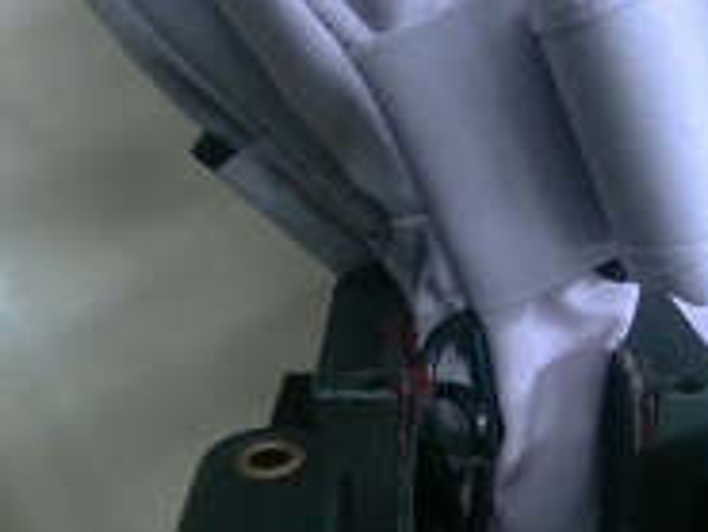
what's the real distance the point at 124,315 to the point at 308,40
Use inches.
Looks like 6.1 in.

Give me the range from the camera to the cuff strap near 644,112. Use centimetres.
6.8 cm.

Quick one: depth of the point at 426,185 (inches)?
Depth: 3.1 in.

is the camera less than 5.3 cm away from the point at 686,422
Nope

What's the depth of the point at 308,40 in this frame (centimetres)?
Maybe 7.9 cm.

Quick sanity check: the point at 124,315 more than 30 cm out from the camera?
Nope

